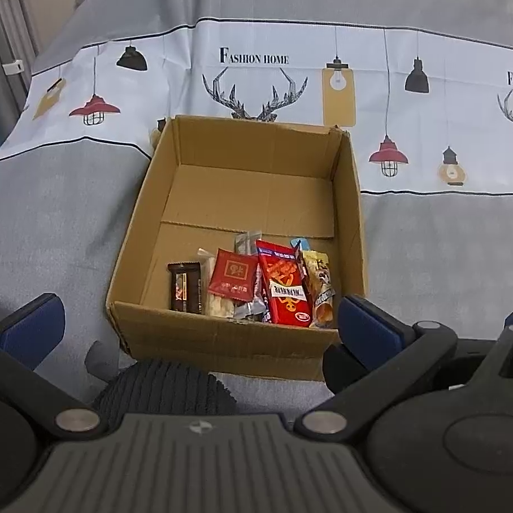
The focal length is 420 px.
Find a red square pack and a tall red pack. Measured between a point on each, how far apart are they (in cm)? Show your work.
Red square pack: pixel (233, 275), depth ≈ 53.0 cm
Tall red pack: pixel (283, 282), depth ≈ 54.3 cm
Difference across the image ≈ 7.0 cm
Depth difference = 54.3 - 53.0 = 1.3 cm
Distance = sqrt(difference across the image^2 + depth difference^2) = sqrt(7.0^2 + 1.3^2) = 7.1 cm
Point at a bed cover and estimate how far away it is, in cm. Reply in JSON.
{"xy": [470, 226], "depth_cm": 64.3}
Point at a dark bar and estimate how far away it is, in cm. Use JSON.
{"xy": [185, 288], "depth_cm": 55.0}
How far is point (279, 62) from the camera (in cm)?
75.2
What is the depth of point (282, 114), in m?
0.757
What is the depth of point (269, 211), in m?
0.663
